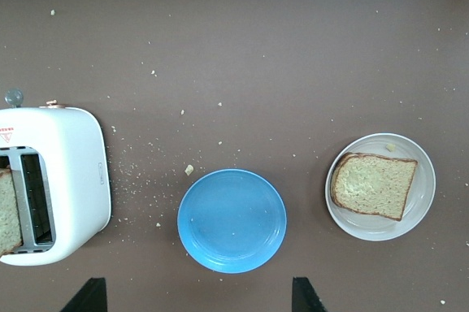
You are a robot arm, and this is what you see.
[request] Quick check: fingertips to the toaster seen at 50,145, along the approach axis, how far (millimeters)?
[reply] That'd be 257 mm.
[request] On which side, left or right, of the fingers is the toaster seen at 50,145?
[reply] Looks like left.
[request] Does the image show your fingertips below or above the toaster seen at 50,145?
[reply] The fingertips appear below the toaster seen at 50,145 in the image.
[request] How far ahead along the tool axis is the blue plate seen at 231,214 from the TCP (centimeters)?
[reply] Looks like 41.8 cm.
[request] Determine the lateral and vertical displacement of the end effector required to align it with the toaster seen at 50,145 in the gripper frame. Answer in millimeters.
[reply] The in-plane displacement from the gripper axis to the toaster seen at 50,145 amounts to 215 mm to the left and 67 mm up.
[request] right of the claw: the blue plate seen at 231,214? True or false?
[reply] True.
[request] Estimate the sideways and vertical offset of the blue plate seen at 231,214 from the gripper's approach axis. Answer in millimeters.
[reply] It's 29 mm to the right and 65 mm down.
